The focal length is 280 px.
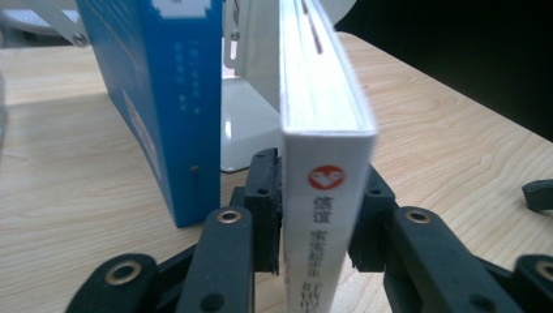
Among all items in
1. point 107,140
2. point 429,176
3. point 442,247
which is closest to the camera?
point 442,247

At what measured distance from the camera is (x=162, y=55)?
0.329 feet

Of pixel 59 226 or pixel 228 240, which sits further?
pixel 59 226

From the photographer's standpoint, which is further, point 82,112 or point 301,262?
point 82,112

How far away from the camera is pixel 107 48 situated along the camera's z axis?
6.86 inches

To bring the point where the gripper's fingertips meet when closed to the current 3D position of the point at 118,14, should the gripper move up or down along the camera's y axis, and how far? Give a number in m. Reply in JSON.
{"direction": "up", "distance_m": 0.065}

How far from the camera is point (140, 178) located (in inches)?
7.58

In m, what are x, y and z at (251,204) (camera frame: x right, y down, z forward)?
(-0.007, 0.013, 0.078)

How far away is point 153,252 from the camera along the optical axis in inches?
6.13

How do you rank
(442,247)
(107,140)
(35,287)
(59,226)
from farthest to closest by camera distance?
(107,140), (59,226), (35,287), (442,247)

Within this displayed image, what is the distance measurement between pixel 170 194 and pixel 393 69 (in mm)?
393

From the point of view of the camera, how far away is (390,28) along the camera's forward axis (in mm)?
1152

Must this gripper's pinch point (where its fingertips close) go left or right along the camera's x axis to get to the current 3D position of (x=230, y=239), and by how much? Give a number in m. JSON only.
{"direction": "left", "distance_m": 0.021}

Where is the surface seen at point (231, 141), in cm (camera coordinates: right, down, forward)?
(-3.7, -1.2, 23.5)

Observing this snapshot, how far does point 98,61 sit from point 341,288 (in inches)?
9.73

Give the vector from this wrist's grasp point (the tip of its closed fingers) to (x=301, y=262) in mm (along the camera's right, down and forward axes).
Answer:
(-4, 21, -39)

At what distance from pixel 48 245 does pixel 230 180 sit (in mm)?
108

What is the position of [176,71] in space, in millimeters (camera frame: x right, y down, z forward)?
(-38, -32, 107)

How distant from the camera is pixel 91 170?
0.191 metres

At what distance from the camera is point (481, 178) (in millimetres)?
259

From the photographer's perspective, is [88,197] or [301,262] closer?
[301,262]

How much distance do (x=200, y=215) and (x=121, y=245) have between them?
4.4 cm

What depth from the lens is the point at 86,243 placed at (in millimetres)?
153

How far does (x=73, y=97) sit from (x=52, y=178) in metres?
0.100

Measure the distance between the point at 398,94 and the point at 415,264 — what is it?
347 mm

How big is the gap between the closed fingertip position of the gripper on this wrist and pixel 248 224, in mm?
48

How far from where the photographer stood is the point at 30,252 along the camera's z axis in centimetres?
14.5
